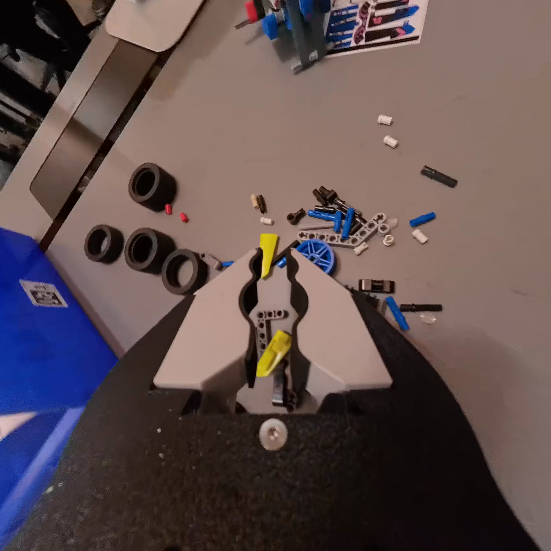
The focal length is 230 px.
**Question:** Where along the depth axis is pixel (147,60), counting from the camera? In meters, please. Number only.
**Answer:** 0.294

**Question:** Does pixel (406,146) or pixel (232,143) sit farther from the camera?
**Answer:** pixel (232,143)

**Question:** Depth of pixel (355,337) from the viewer? In meters, please. Number only.
**Answer:** 0.078

**Question:** Which is nearer to the camera, would you say: pixel (108,233) or pixel (441,118)?
**Answer:** pixel (441,118)

**Question:** If I'm looking through this camera, how far away is pixel (138,225)? In meters, please. Number only.
**Answer:** 0.257

